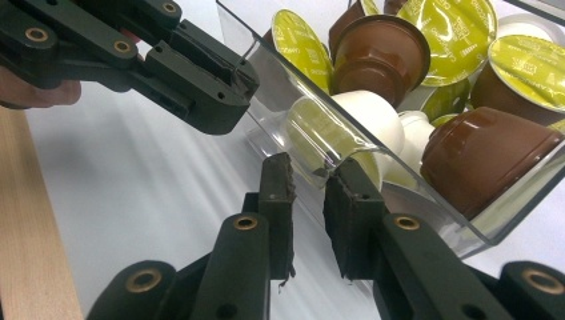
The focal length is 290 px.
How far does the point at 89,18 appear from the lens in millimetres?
97

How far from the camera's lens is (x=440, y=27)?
0.151 metres

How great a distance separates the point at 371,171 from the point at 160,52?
84mm

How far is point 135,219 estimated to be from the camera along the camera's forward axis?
18.4 centimetres

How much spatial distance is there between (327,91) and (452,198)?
0.075 meters

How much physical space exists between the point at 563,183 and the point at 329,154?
0.677 ft

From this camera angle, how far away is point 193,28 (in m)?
0.117

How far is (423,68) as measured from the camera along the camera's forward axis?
0.140m

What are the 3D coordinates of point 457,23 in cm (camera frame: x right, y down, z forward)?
(9.1, -7.1, 14.9)

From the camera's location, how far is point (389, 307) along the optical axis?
0.062 metres

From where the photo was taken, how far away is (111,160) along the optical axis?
20.9 cm

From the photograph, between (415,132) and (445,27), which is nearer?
(415,132)

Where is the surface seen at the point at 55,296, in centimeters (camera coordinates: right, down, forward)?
(-12.8, 7.7, 16.2)

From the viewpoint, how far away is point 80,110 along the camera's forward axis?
23.8 centimetres

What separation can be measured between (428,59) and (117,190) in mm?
202

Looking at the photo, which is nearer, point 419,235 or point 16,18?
point 419,235

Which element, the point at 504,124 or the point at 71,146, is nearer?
the point at 504,124
